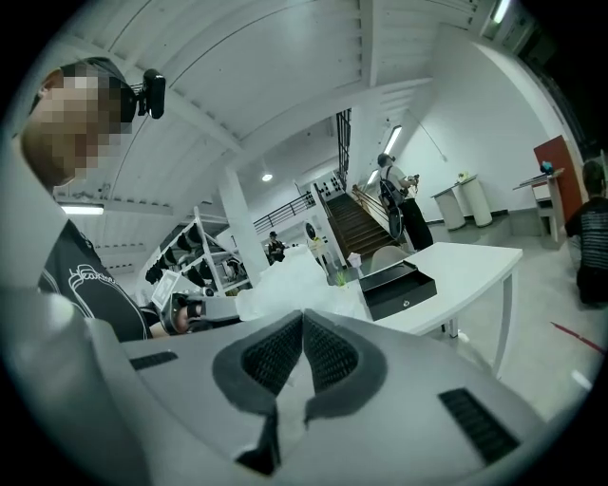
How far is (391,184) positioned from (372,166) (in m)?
3.334

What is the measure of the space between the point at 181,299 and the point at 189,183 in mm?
2715

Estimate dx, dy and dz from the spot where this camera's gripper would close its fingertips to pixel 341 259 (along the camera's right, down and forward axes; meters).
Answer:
(0.934, 0.414, 3.332)

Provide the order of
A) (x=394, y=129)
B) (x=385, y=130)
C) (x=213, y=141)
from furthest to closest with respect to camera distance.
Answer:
1. (x=385, y=130)
2. (x=394, y=129)
3. (x=213, y=141)

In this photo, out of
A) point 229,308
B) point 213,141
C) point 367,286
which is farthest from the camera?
point 213,141

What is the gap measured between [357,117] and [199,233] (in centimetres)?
313.8

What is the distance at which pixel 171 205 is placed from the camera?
84.75 inches

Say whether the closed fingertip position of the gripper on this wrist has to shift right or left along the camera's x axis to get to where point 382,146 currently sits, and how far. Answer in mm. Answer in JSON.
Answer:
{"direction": "right", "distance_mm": 2199}

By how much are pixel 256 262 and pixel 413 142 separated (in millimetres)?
4017

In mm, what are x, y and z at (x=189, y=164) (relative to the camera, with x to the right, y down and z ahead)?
(-1678, -1118, 1628)

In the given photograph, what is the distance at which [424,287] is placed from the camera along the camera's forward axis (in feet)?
1.175

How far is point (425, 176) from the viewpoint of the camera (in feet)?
8.507

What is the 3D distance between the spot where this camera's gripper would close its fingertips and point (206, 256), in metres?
1.564

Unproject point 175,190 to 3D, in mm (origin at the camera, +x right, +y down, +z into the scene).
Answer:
(-2203, -865, 1895)

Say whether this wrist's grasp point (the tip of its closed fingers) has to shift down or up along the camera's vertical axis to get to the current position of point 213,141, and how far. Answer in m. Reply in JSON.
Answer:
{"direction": "up", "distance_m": 1.385}

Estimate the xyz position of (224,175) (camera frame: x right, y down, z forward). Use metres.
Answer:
(-1.126, -0.935, 1.788)

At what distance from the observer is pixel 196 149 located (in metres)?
1.468

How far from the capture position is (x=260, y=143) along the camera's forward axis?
1689 millimetres

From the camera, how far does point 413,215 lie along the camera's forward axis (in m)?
1.737

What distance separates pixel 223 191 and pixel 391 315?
2199mm

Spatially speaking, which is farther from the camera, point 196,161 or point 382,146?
point 382,146

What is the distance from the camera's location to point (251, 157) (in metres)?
1.800

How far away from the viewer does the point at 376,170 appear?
163.56 inches

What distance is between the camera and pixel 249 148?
5.658ft

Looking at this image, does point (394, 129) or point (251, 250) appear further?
point (394, 129)

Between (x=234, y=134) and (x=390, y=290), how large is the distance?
7.723ft

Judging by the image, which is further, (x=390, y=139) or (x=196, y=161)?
(x=390, y=139)
